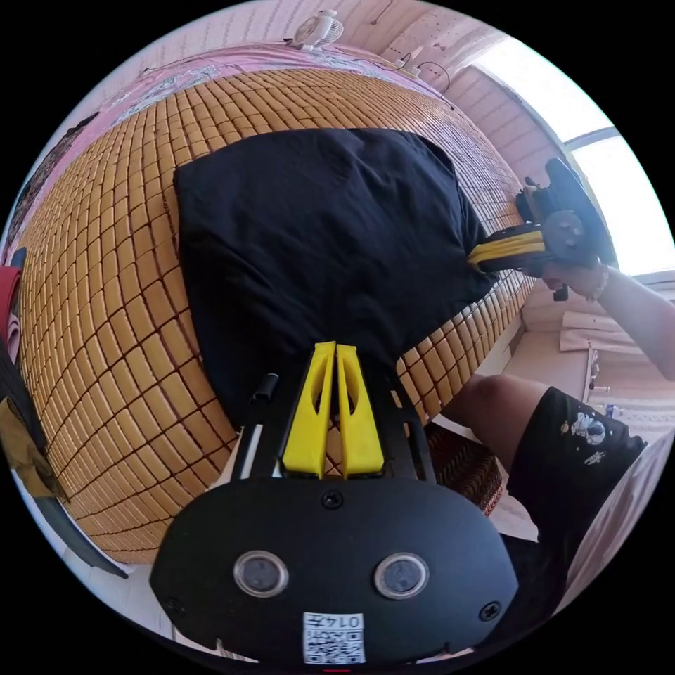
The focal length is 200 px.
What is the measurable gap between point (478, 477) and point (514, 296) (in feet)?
1.254

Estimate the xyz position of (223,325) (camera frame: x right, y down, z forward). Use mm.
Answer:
(-97, -16, 145)

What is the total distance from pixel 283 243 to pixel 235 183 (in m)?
0.083

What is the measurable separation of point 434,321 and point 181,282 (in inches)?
10.53

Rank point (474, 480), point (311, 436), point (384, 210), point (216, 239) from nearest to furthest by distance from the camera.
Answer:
point (311, 436), point (216, 239), point (384, 210), point (474, 480)

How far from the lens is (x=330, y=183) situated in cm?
15.6

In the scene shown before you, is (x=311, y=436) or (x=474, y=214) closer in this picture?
(x=311, y=436)

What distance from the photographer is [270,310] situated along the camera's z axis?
0.148m

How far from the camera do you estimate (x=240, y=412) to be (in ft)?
0.488

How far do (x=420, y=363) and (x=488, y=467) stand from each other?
340 millimetres

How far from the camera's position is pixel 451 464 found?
0.346 metres

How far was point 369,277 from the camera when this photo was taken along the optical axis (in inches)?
7.05

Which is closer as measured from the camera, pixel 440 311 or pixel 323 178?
pixel 323 178

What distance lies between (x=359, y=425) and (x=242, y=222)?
17.3cm

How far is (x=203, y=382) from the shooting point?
143 millimetres

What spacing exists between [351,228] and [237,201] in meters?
0.108

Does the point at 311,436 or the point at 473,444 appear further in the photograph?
the point at 473,444

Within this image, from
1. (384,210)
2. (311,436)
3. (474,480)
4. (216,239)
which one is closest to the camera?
(311,436)

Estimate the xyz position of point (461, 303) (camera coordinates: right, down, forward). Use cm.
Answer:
(15.9, -5.4, 22.8)

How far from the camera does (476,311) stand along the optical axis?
0.251 meters

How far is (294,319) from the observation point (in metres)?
0.156

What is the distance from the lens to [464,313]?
240mm

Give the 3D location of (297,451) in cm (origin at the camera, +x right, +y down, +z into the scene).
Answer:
(-1.6, 3.8, 6.3)
